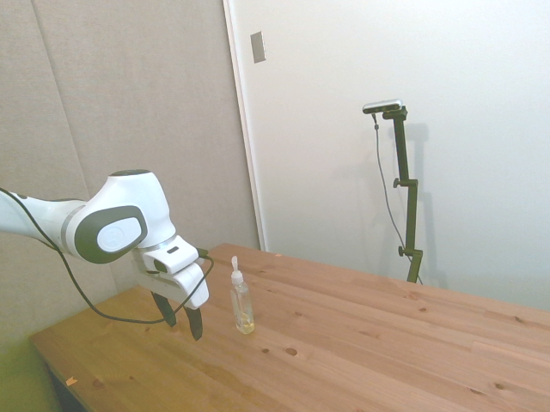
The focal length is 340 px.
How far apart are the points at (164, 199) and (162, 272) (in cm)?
13.0
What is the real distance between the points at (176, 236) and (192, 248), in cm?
4.5
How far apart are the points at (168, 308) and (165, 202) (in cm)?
25.2
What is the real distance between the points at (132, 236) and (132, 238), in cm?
0.3
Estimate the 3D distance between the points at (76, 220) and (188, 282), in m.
0.203
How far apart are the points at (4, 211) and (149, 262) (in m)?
0.224
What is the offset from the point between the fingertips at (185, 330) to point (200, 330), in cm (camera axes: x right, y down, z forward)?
3.9, -0.9, -3.0
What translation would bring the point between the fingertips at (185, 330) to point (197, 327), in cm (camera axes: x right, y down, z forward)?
3.4, -2.0, -4.1
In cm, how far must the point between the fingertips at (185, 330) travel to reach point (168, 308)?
5.7
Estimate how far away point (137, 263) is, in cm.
62.5
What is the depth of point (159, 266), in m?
0.598
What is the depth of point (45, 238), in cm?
56.7
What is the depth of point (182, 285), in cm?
59.2
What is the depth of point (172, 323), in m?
0.735
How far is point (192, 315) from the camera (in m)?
0.654
